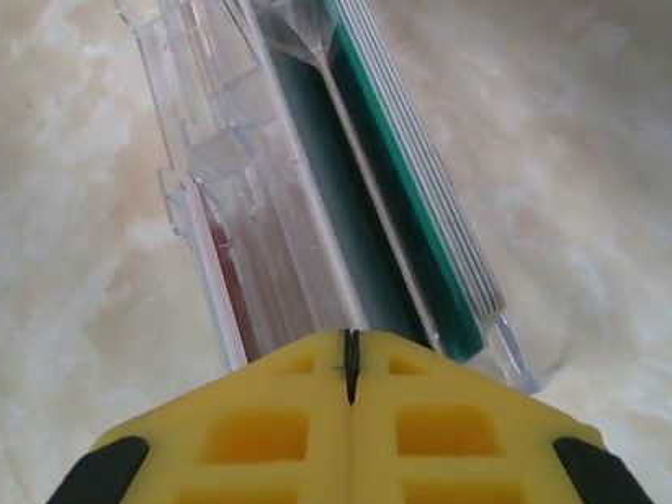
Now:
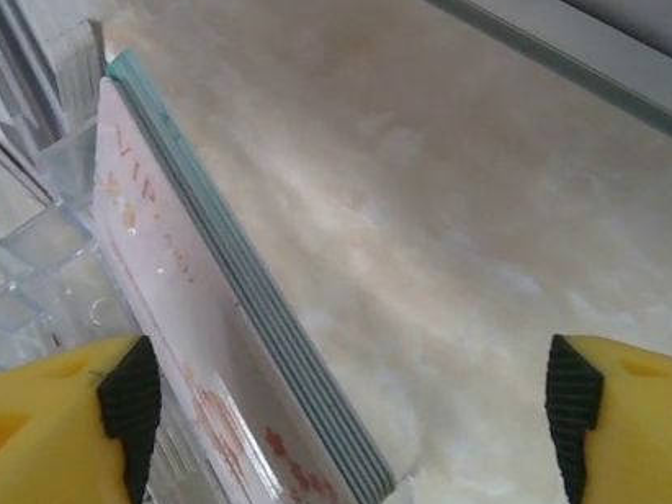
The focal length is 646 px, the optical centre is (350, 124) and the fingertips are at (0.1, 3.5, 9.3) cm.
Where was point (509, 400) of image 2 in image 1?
out of view
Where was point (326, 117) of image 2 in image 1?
[529, 12]
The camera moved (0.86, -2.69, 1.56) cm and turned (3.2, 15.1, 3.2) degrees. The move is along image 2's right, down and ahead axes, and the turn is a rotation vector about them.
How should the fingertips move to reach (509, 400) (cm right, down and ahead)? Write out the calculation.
Match in image 1: out of view, so can't triangulate
Estimated depth ≈ 19.3 cm
Right of the camera = (x − centre x) × depth ÷ focal length = (509 − 350) × 19.3 ÷ 646 = 4.8 cm
Down from the camera = (y − centre y) × depth ÷ focal length = (400 − 124) × 19.3 ÷ 646 = 8.2 cm
From the fingertips = (right, down, depth) − fingertips = (4.8, 8.2, 19.3) − (0.1, 3.5, 9.3) = (4.7, 4.7, 10.0) cm
Would the fingertips close on that exact spot? no
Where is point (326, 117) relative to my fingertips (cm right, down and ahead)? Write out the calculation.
Match in image 1: (529, 12)
Lens distortion: small
Corrected for the turn = (529, 12) rotated by (-3.2, -15.1, -3.2) degrees = (349, 48)
Shift in y = 48 − 117 = -69 px
Pixels from centre = 48 − 124 = -76 px
Depth = (focal length × move down − pixels from centre × move ahead) ÷ shift = (646 × (-2.69) − (-76) × 1.56) ÷ (-69) = (-1737.74 − (-118.56)) ÷ (-69) = -1619.18 ÷ (-69) = 23.5 cm
Right of the camera = (x − centre x) × depth ÷ focal length = (326 − 350) × 23.5 ÷ 646 = -0.9 cm
Down from the camera = (y − centre y) × depth ÷ focal length = (117 − 124) × 23.5 ÷ 646 = -0.3 cm
From the fingertips = (right, down, depth) − fingertips = (-0.9, -0.3, 23.5) − (0.1, 3.5, 9.3) = (-1.0, -3.8, 14.2) cm
Would the fingertips close on that exact spot? no
